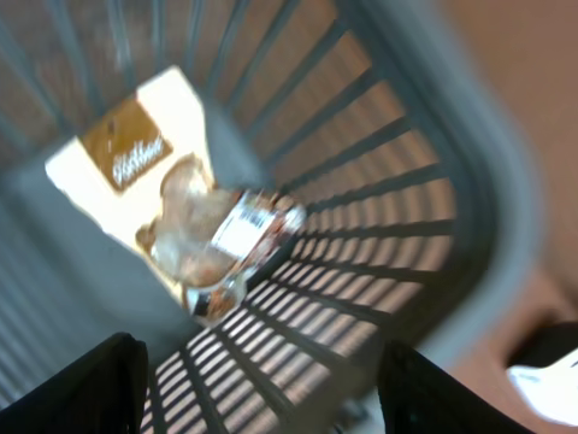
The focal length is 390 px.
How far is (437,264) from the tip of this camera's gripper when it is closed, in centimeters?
16.7

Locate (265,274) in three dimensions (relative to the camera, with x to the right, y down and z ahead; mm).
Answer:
(-24, 57, 389)

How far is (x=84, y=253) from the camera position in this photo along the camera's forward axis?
367mm

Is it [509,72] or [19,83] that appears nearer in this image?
[19,83]

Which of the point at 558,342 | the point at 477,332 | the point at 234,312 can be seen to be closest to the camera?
the point at 477,332

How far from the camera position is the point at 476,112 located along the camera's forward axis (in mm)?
204

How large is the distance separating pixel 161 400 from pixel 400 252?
0.21 m

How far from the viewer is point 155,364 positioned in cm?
36.4

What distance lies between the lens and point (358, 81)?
244 millimetres

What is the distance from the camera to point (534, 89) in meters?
0.47

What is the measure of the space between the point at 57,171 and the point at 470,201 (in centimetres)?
35.2

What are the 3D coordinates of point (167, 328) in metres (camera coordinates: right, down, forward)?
(-0.121, 0.112, 0.382)

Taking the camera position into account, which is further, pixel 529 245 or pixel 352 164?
pixel 352 164

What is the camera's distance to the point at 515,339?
568 millimetres

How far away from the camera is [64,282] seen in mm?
360

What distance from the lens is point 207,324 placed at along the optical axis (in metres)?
0.37

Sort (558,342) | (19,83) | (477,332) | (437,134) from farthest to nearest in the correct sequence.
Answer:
(558,342) → (19,83) → (437,134) → (477,332)

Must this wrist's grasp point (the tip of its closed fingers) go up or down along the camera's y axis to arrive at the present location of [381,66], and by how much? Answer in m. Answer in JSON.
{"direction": "up", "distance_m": 0.119}

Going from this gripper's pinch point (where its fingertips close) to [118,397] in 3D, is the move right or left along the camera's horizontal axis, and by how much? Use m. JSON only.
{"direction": "left", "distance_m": 0.028}

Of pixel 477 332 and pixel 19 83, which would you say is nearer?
pixel 477 332

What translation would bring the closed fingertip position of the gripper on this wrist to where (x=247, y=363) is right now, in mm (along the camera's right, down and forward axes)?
(-21, 68, 177)

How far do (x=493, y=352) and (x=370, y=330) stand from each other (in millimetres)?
427

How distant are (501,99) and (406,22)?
14.74 inches

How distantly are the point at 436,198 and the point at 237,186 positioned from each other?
23.6 centimetres

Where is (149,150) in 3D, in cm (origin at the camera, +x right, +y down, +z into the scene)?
(-13.9, -6.6, 37.9)

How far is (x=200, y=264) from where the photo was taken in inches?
14.63
